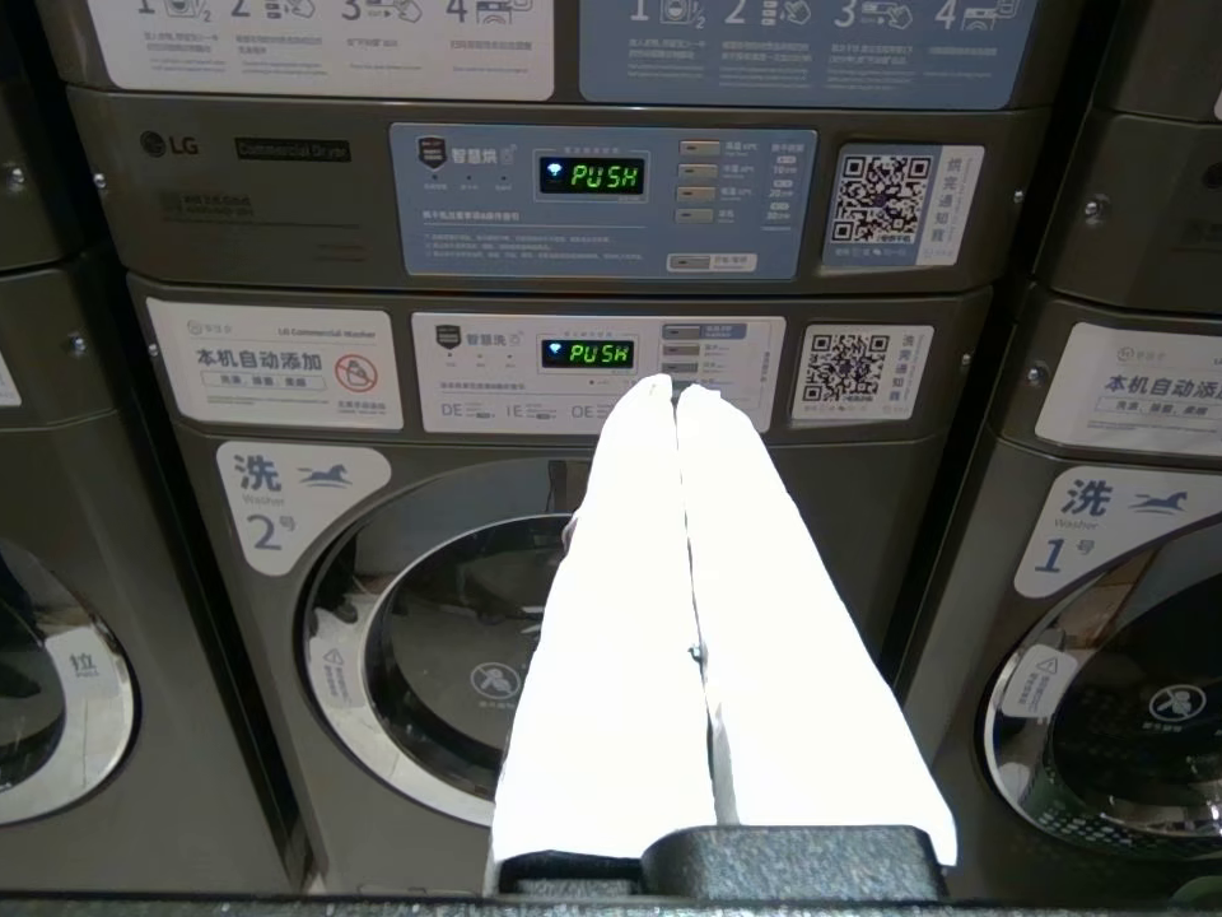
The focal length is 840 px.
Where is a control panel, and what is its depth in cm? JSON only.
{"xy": [598, 352], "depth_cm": 64.0}
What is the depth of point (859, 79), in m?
0.535
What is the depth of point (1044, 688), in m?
0.845
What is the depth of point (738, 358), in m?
0.649
